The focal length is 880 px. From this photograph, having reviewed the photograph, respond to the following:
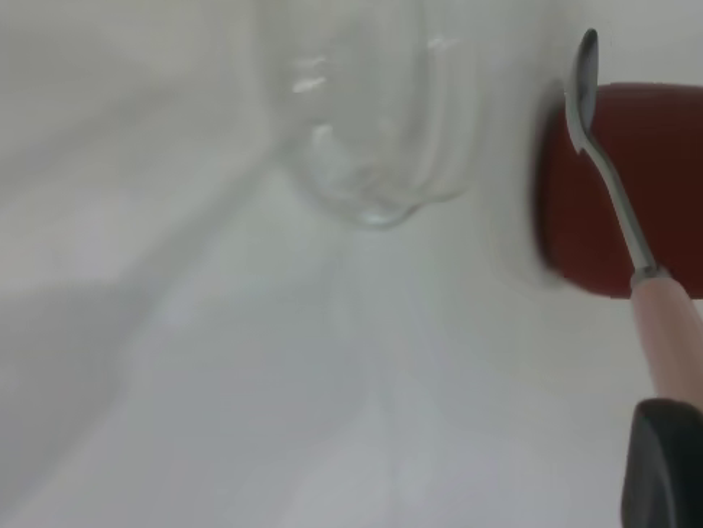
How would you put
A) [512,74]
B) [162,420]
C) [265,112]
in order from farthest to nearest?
[512,74] → [265,112] → [162,420]

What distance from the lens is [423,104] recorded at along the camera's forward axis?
273 millimetres

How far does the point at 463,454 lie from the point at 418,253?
0.279ft

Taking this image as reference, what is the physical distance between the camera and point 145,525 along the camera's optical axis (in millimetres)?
180

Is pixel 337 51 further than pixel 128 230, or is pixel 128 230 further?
pixel 337 51

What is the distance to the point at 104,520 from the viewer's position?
17.1cm

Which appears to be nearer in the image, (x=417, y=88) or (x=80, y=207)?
(x=80, y=207)

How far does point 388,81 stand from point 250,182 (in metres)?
0.069

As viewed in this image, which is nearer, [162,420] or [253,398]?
[162,420]

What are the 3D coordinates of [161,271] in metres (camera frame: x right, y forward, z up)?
(-0.038, 0.180, -0.001)

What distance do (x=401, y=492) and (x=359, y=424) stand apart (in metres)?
0.039

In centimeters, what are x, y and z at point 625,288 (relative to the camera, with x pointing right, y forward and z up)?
(11.2, 35.8, -1.0)

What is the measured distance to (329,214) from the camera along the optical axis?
0.232 meters

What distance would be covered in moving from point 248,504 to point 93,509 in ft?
0.160

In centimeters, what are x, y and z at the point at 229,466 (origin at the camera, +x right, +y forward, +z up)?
(-2.8, 20.2, -4.6)

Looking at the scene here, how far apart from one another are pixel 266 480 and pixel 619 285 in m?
0.197

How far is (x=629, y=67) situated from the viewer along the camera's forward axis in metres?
0.483

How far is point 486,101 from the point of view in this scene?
1.035ft

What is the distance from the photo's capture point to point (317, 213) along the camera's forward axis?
22.7 cm

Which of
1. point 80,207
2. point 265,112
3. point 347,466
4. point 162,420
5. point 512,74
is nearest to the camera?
point 80,207

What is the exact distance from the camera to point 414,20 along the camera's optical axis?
265 millimetres

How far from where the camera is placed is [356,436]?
0.251 m

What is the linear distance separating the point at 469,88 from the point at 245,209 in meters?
0.129
